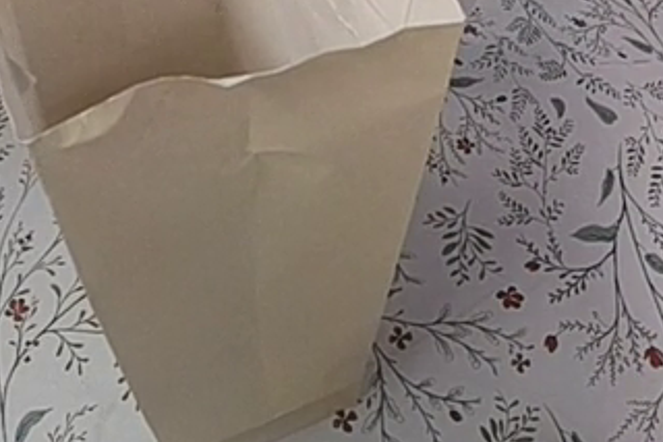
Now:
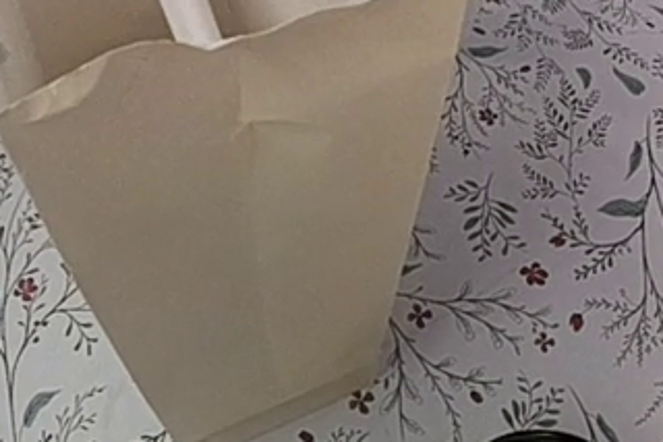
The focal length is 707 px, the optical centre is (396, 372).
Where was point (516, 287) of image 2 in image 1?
[493, 310]
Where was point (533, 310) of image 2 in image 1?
[509, 332]
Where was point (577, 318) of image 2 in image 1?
[551, 340]
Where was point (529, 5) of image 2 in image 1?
[505, 36]
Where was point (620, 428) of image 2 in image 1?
out of view
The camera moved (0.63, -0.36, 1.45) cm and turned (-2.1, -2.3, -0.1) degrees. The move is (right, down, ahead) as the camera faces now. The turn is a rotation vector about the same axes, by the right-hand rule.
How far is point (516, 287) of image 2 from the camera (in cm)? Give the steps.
Match in image 1: (493, 310)
Lens distortion: small
With the camera's turn undone = (493, 310) rotated by (2.1, 2.3, 0.1) degrees = (523, 284)
Disparity in x = 523 - 516 = 7 px, too small to triangulate
Depth by eye ≈ 42.3 cm
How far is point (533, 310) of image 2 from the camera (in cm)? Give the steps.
Match in image 1: (509, 332)
Lens distortion: small
With the camera's turn undone = (509, 332) rotated by (2.1, 2.3, 0.1) degrees = (539, 306)
Disparity in x = 539 - 533 = 6 px, too small to triangulate
Depth by eye ≈ 41.9 cm
